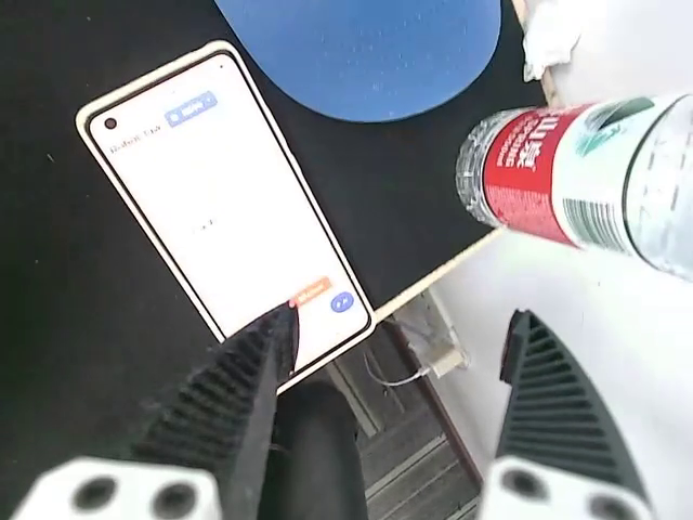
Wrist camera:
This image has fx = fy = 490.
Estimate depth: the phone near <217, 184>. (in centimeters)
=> 23.2
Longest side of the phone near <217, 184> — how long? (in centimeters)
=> 16.1
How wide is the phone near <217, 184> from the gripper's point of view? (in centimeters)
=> 7.8
